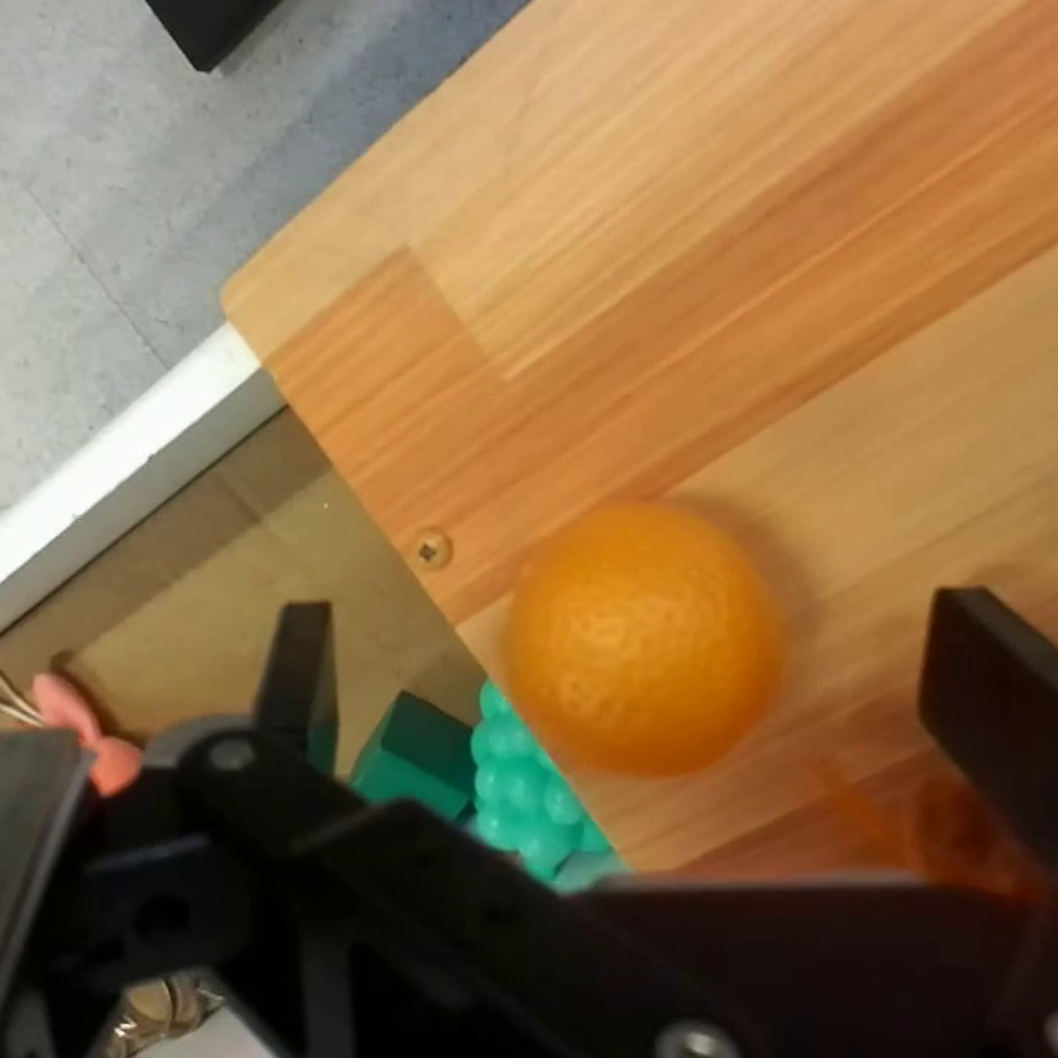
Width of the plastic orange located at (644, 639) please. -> 1.7 in
